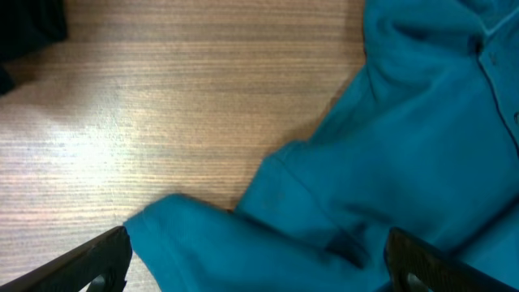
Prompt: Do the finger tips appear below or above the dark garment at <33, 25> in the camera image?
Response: In the camera image, the finger tips are below the dark garment at <33, 25>.

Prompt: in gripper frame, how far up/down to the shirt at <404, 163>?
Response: The up/down move of the end effector in its own frame that lines it up with the shirt at <404, 163> is 3.6 centimetres down.

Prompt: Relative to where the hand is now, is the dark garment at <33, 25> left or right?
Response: Left.

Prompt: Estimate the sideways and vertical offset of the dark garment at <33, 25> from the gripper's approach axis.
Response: The gripper should go 14.9 centimetres left and 6.8 centimetres up.

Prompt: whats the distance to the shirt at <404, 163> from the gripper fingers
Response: Looks like 17.2 centimetres.

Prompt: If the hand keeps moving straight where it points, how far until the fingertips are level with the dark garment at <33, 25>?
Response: Estimated 11.8 centimetres.

